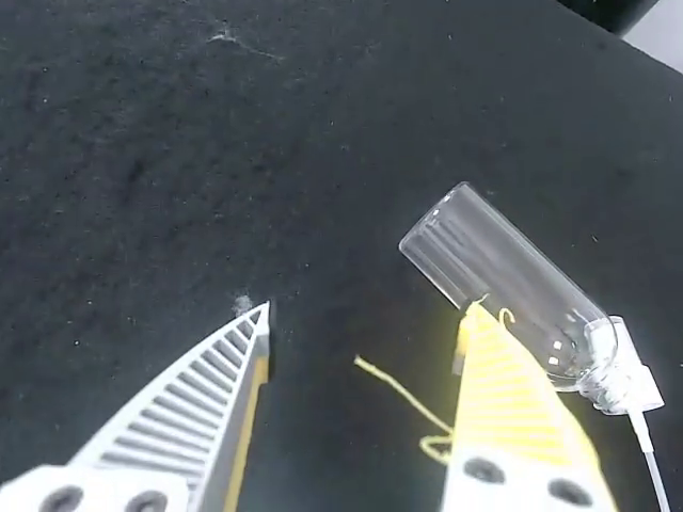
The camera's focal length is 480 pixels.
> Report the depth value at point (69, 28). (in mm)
About 236 mm.
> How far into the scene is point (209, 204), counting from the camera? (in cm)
About 20.9 cm.
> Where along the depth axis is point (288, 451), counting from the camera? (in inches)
About 6.8 in.
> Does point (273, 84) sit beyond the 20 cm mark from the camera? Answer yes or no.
Yes.
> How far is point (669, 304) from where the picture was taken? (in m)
About 0.256 m.
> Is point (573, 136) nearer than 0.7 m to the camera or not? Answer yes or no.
Yes.
